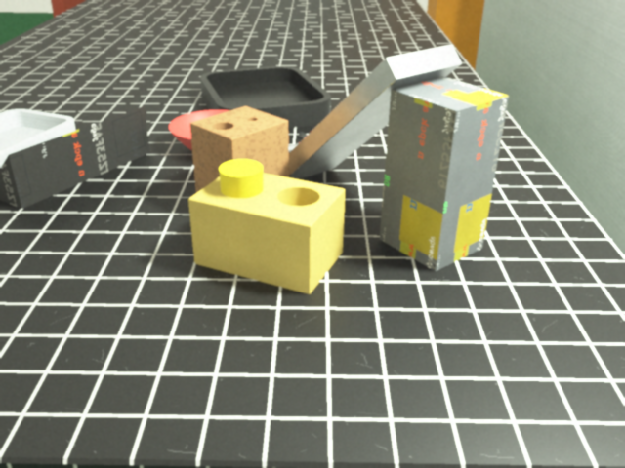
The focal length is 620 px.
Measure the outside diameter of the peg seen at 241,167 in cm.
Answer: 3.0 cm
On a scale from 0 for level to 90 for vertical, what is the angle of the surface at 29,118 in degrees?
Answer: 89 degrees
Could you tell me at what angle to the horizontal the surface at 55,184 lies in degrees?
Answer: 90 degrees
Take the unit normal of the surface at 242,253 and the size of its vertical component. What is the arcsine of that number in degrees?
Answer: 0 degrees
